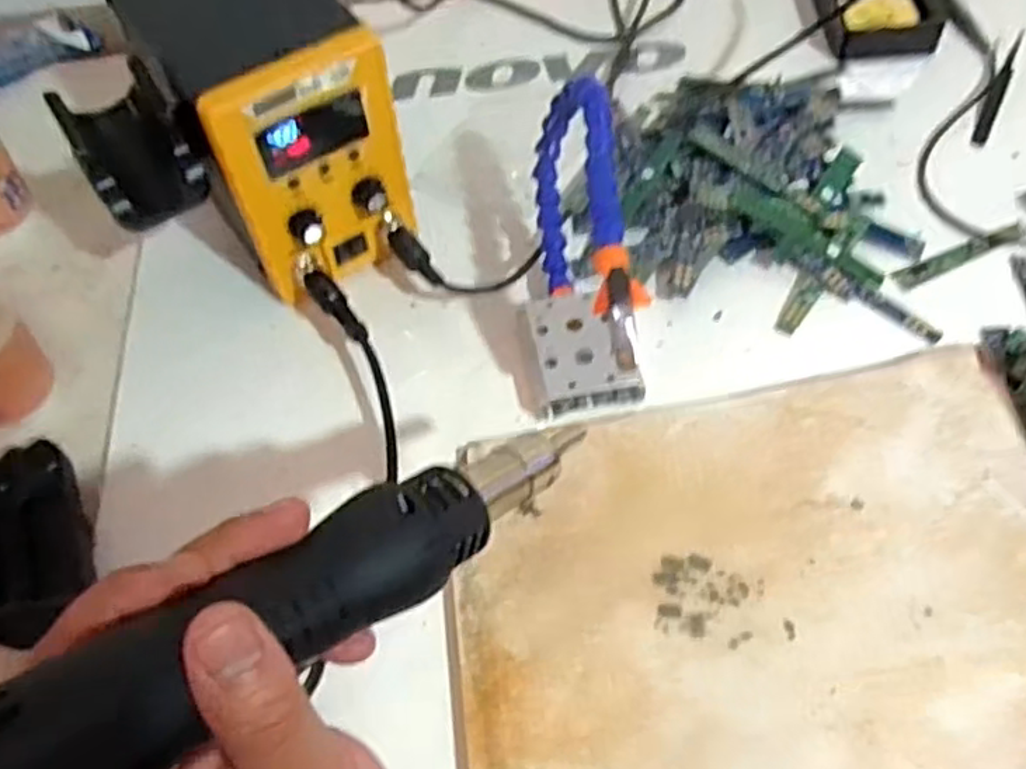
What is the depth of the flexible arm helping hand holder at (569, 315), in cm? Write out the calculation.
Edges: (588, 75), (586, 410)
True span ≈ 18.1 cm
Apparent span = √((588 - 586)² + (410 - 75)²) = 335 px
Focal length ≈ 820 px
Distance from the camera = focal length × true span / apparent span = 820 × 18.1 / 335 = 44.3 cm
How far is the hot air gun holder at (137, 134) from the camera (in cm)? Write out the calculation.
Edges: (50, 90), (137, 232)
True span ≈ 8.5 cm
Apparent span = √((137 - 50)² + (232 - 90)²) = 167 px
Distance from the camera = focal length × true span / apparent span = 820 × 8.5 / 167 = 41.7 cm
